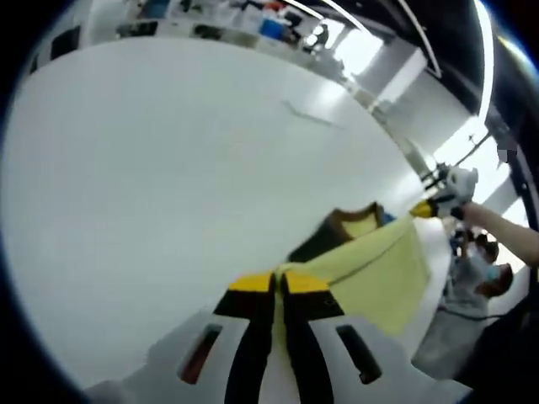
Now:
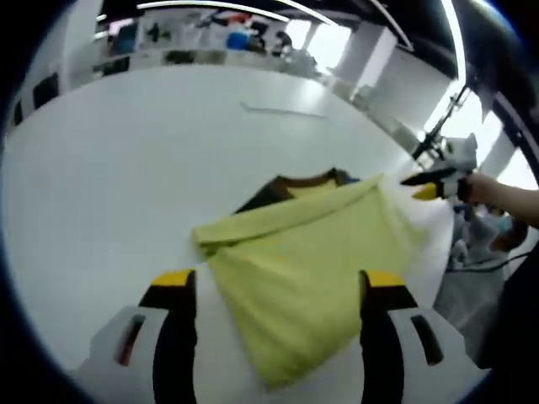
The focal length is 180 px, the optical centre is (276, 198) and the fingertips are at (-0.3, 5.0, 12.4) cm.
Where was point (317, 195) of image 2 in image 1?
[370, 236]
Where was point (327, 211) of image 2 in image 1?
[377, 255]
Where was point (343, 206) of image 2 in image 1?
[386, 250]
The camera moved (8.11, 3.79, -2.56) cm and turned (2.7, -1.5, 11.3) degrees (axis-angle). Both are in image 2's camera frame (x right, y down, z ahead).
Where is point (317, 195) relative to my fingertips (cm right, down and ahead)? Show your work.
In image 1: (370, 236)
Lens distortion: too large to triangulate
Depth by eye ~ 24.7 cm
Right of the camera ~ 5.8 cm
Down from the camera ~ -0.3 cm
Offset = (right, down, depth) - fingertips = (5.8, -0.3, 24.7) - (-0.3, 5.0, 12.4) = (6.1, -5.3, 12.3) cm
Between the fingers? no
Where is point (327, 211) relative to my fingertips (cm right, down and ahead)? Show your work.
In image 1: (377, 255)
Lens distortion: too large to triangulate
Depth by eye ~ 23.9 cm
Right of the camera ~ 7.0 cm
Down from the camera ~ 1.9 cm
Offset = (right, down, depth) - fingertips = (7.0, 1.9, 23.9) - (-0.3, 5.0, 12.4) = (7.3, -3.1, 11.5) cm
Between the fingers? no
